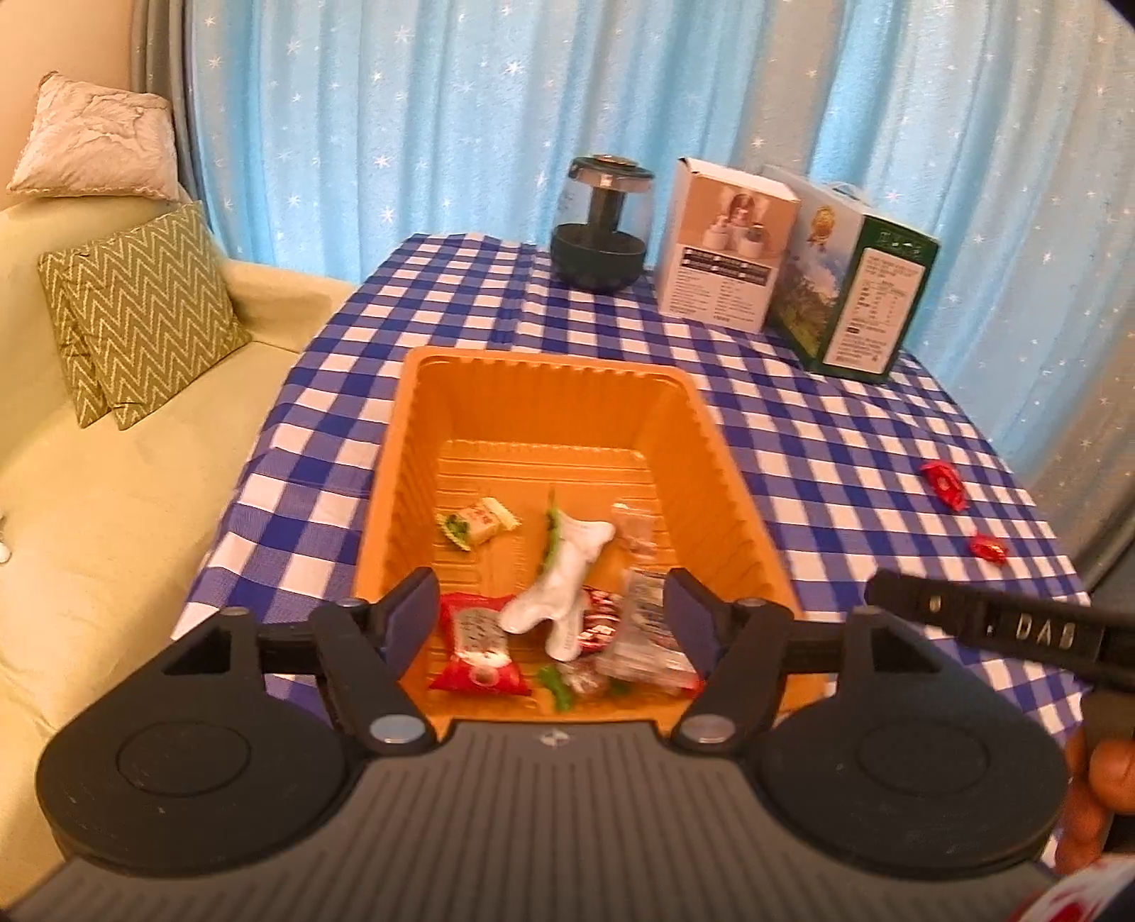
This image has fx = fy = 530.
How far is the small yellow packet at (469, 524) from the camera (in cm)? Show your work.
Physical size ≈ 4.5 cm
Endpoints: (445, 537), (506, 507)
Size in the image = √((506 − 445)² + (537 − 507)²) = 68 px
Distance from the camera = focal length × physical size / size in the image = 530 × 4.5 / 68 = 35.1 cm
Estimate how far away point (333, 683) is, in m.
0.07
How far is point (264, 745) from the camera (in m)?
0.05
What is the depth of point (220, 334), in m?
0.97
